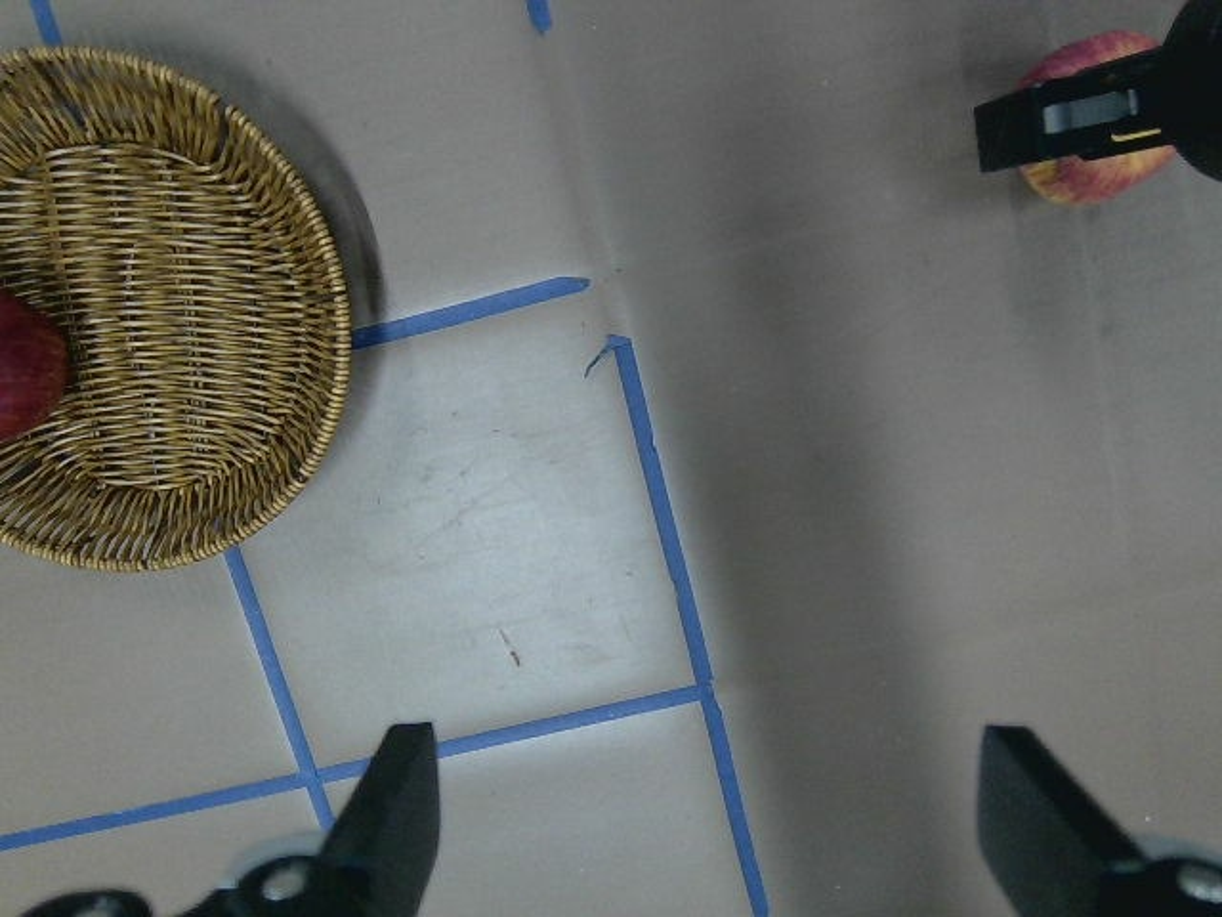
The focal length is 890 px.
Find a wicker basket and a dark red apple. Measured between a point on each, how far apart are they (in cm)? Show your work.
Wicker basket: at (163, 230), depth: about 44.8 cm
Dark red apple: at (31, 342), depth: about 42.6 cm
Offset in the image plane: about 7.9 cm
Depth offset = 44.8 - 42.6 = 2.2 cm
Total distance = sqrt(offset in the image plane^2 + depth offset^2) = sqrt(7.9^2 + 2.2^2) = 8.2 cm
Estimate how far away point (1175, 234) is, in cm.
44.3
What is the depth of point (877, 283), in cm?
45.1
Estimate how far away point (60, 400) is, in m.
0.452
